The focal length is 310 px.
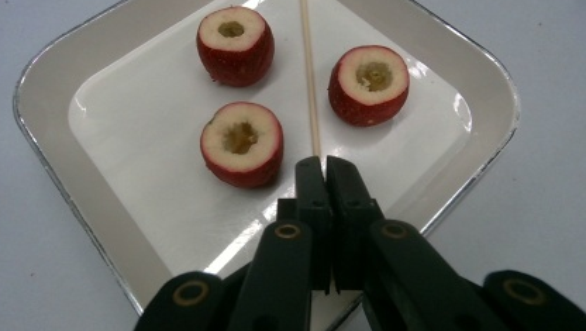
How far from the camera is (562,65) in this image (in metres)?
0.140

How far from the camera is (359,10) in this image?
0.147 meters

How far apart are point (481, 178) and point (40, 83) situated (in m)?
0.179

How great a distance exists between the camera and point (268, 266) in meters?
0.059

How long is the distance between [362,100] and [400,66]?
0.020 meters

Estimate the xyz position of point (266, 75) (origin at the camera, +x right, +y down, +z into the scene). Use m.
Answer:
(-0.012, -0.040, 0.136)

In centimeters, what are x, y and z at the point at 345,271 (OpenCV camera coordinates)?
(1.3, 2.6, 7.6)

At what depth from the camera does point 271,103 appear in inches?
5.13

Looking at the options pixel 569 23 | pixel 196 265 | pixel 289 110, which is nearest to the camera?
pixel 196 265

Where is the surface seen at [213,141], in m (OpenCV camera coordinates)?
(-0.027, -0.008, 0.103)

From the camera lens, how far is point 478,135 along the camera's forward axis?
12.1 centimetres

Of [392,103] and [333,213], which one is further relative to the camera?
[392,103]

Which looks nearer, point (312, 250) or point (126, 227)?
point (312, 250)

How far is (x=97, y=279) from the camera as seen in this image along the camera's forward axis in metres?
0.107

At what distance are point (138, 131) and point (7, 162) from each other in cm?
5.5

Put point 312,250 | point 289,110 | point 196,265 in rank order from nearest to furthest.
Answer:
point 312,250 < point 196,265 < point 289,110

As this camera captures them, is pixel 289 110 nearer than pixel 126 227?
No

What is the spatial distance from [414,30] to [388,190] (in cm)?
7.3

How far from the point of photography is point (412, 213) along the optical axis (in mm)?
111

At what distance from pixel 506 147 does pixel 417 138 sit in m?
0.037

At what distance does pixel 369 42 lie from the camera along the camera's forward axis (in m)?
0.142

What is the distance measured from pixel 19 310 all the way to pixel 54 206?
0.119 ft

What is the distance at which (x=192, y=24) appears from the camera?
148mm
